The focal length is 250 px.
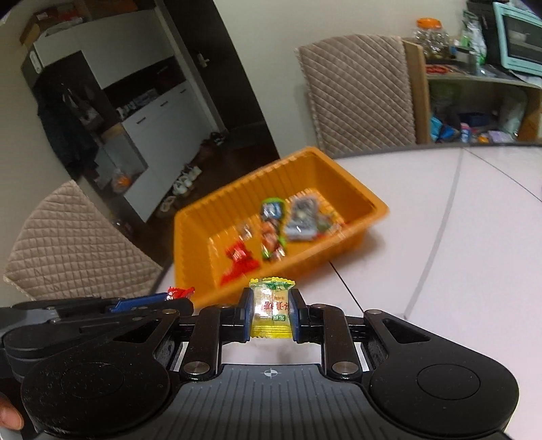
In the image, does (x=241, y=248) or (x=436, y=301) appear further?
(x=241, y=248)

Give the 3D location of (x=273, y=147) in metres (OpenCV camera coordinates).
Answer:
(0.032, -0.811, 2.294)

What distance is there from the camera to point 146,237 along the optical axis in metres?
2.016

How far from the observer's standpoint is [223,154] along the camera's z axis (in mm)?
2637

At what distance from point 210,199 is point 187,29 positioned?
299.0 centimetres

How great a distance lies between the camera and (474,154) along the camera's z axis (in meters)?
0.365

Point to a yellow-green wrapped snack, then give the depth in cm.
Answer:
(271, 310), 13.2 cm

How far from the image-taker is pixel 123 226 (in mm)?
1955

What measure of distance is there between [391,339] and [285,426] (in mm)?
45

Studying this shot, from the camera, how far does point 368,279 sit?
0.292 metres

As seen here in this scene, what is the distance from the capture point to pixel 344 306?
27.8cm

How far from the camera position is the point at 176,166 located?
2360mm

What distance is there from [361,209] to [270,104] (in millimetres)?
1138

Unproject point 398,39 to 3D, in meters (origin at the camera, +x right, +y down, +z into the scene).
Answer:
(0.481, -0.731, 0.649)

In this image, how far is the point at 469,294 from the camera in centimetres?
22.1

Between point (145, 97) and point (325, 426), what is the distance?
2.790 m

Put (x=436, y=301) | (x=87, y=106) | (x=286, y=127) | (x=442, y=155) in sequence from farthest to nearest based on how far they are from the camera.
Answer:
(x=87, y=106), (x=286, y=127), (x=442, y=155), (x=436, y=301)

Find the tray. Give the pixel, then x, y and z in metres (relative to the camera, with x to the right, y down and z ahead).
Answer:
(336, 168), at (0.096, -0.095, 0.353)

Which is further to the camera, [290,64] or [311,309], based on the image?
[290,64]
